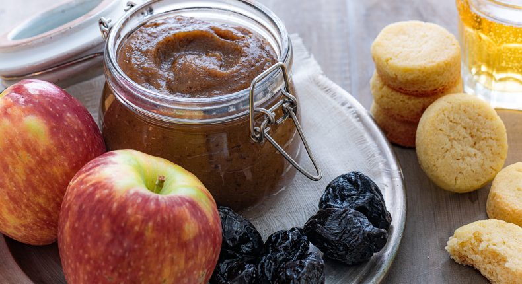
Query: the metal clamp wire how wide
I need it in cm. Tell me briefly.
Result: Maybe 2.3 cm.
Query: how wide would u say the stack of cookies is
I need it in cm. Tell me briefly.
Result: Somewhere near 5.0 cm.
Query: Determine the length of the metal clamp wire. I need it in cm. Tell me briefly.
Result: Somewhere around 5.6 cm.
